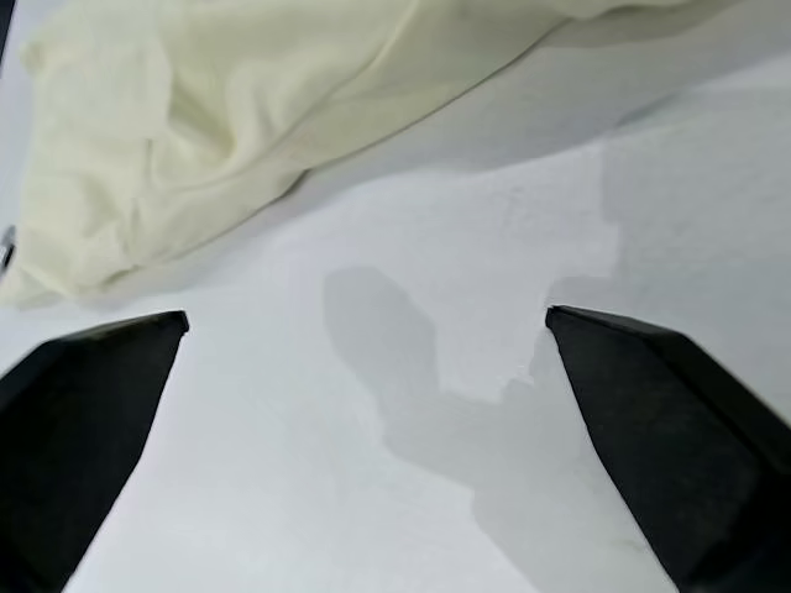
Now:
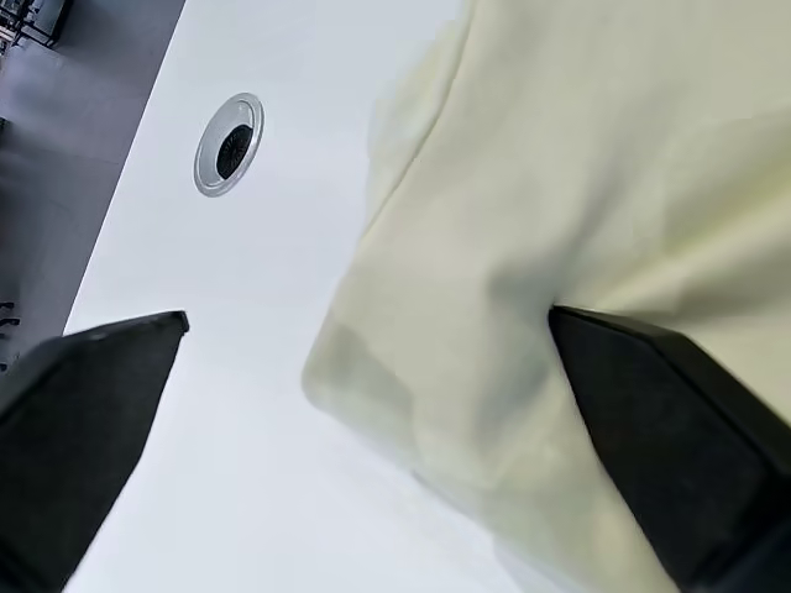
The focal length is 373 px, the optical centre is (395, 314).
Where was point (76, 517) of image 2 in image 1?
on the gripper
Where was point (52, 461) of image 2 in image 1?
on the gripper
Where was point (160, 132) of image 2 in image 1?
out of view
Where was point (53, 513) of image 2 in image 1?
on the gripper
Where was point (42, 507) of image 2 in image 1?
on the gripper
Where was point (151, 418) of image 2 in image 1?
on the gripper
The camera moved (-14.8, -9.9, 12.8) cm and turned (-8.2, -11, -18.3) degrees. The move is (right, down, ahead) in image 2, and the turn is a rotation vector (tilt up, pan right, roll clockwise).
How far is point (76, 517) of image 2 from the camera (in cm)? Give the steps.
In image 1: it moves with the camera, so can't triangulate
Depth ≈ 6.3 cm
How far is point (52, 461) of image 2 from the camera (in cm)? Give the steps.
In image 1: it moves with the camera, so can't triangulate
Depth ≈ 5.8 cm
